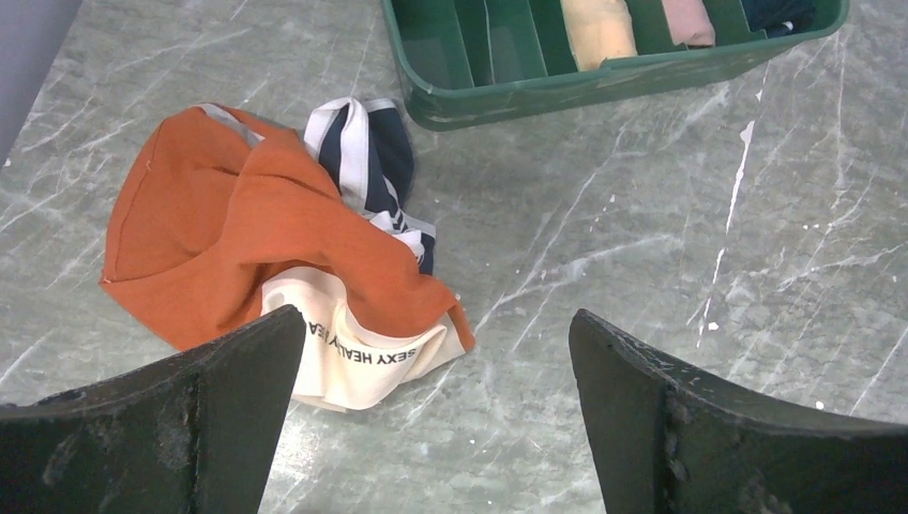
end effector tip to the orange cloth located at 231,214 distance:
0.175 meters.
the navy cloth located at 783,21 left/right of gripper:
Right.
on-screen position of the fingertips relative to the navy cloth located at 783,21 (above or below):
Below.
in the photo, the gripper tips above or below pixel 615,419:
Above.
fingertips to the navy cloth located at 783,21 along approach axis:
0.255 meters.
